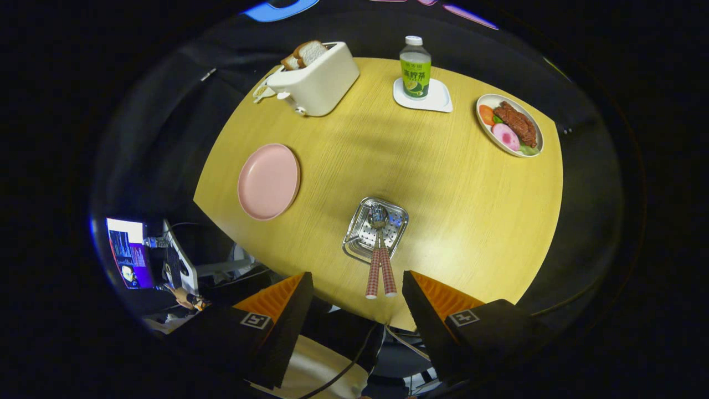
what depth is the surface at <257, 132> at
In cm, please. 46.3 centimetres.
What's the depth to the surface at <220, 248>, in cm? 128.6 centimetres.
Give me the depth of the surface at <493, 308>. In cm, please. 6.3 centimetres.
